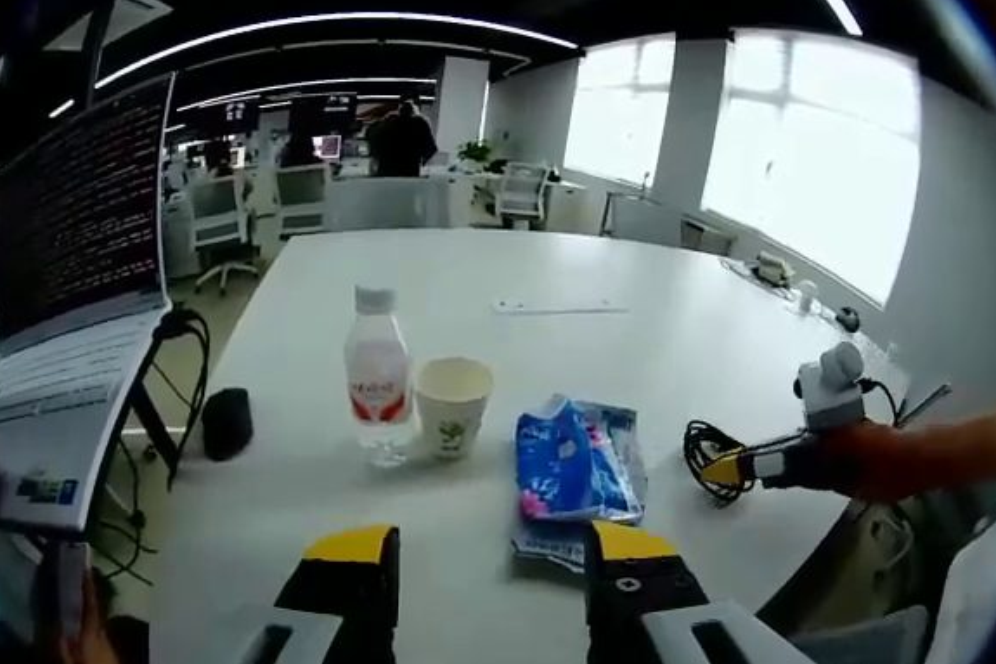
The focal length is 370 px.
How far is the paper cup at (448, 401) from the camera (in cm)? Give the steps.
Actual size ≈ 9.7 cm
Edge pixels: (433, 454), (461, 357)
Apparent size = √((461 - 433)² + (454 - 357)²) = 101 px
Distance = focal length · actual size / apparent size = 370 · 9.7 / 101 = 35.5 cm
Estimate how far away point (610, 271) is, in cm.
92.9
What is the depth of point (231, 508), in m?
0.254
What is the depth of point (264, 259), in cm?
280.7
